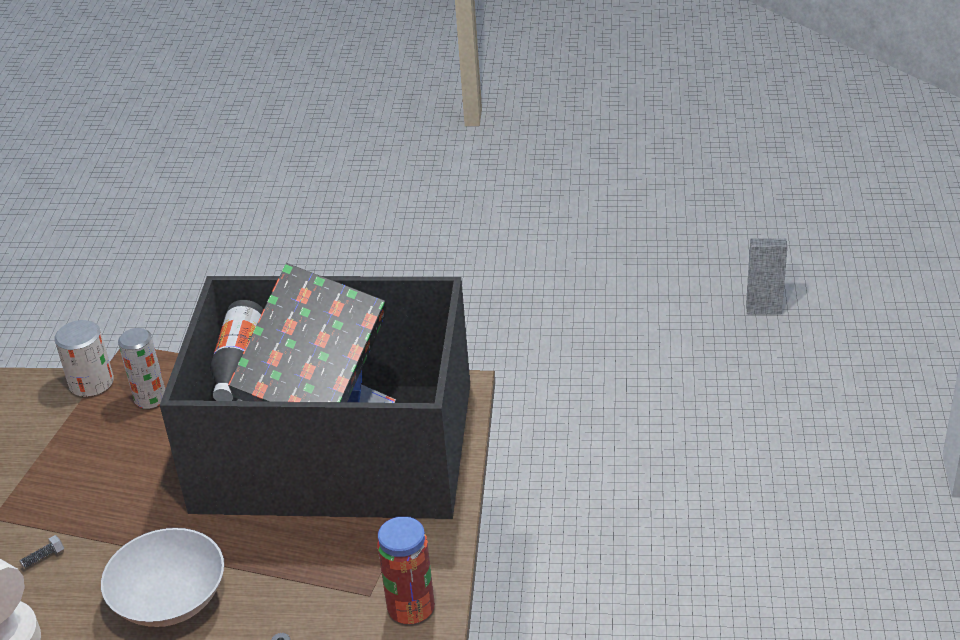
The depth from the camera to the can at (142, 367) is two hundred thirty-eight centimetres.
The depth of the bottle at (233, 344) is two hundred twenty-six centimetres.
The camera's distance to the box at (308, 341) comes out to two hundred seventeen centimetres.
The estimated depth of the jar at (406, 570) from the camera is one hundred ninety-nine centimetres.
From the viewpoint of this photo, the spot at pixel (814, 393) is three hundred forty-seven centimetres away.
